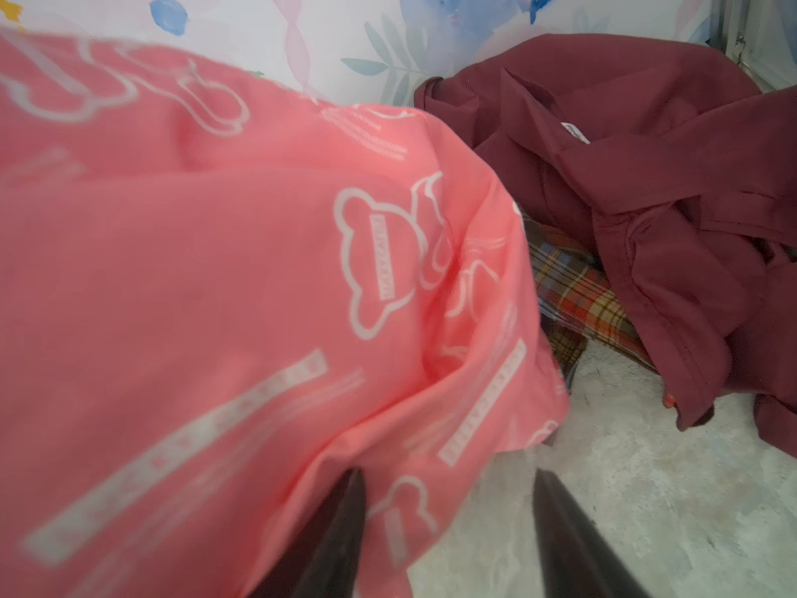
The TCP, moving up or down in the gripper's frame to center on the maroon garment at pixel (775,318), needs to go 0.020 meters down.
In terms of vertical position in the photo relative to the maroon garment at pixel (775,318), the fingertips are further down.
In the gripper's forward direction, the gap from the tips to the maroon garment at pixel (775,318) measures 0.121 meters.
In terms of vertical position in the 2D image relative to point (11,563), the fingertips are further up.
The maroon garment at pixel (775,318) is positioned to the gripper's right.
